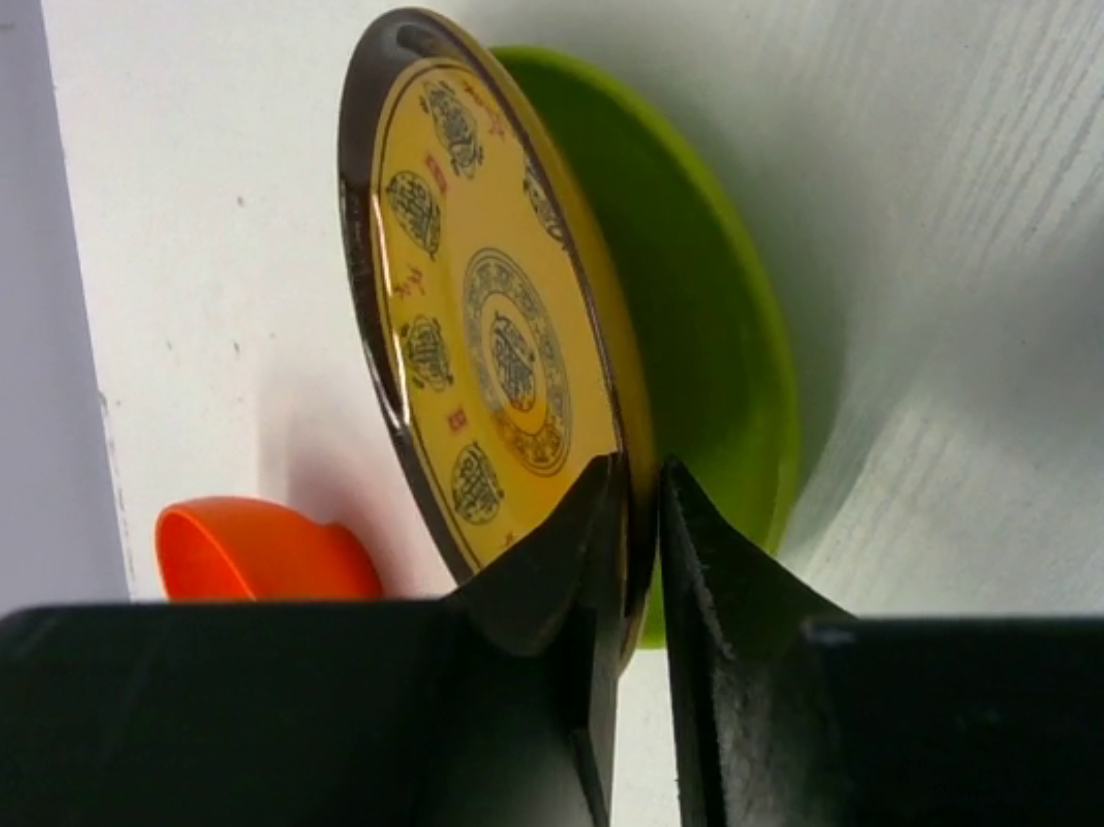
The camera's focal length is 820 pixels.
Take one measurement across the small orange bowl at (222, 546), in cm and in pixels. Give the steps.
Real size ≈ 8.7 cm
Edge pixels: (156, 548), (362, 548)
Size in pixels = 362 - 156 = 206 px
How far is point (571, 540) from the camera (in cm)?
10.3
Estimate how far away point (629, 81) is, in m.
0.18
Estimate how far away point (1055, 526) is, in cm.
14.5
